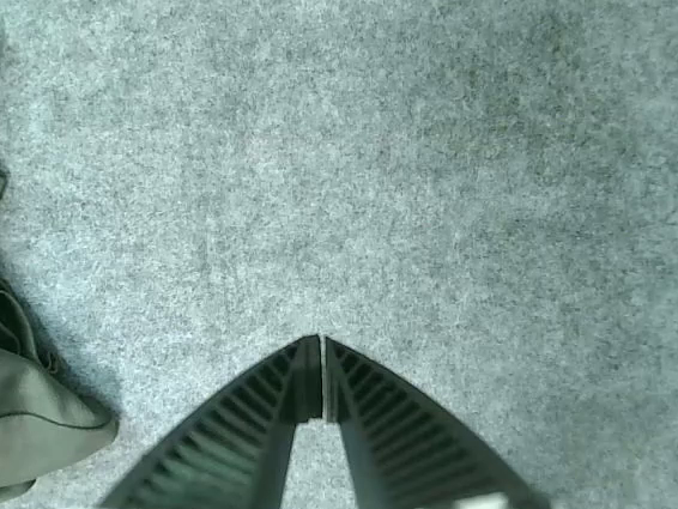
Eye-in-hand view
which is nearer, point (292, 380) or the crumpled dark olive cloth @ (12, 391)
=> Point (292, 380) is closest.
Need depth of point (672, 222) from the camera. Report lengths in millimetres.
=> Point (672, 222) sits about 225 mm away.
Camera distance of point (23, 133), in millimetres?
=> I'd estimate 232 mm.
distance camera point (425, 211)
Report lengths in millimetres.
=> It's 230 mm away.
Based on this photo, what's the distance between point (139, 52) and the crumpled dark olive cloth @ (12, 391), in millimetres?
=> The distance is about 147 mm.
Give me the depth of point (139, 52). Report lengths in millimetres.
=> That's 222 mm.
